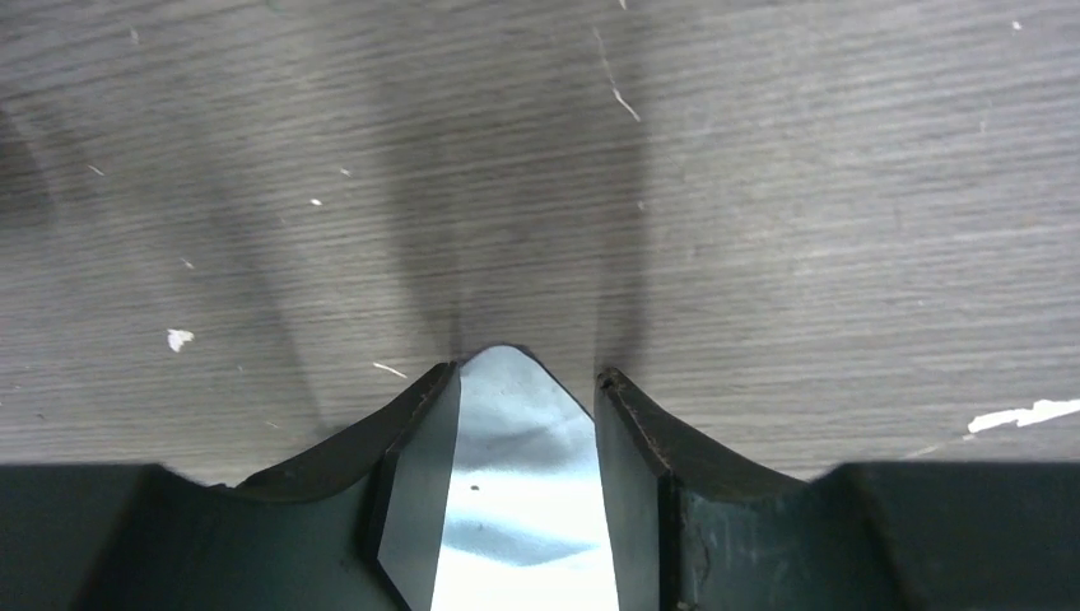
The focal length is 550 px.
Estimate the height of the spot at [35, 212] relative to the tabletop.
0.000 m.

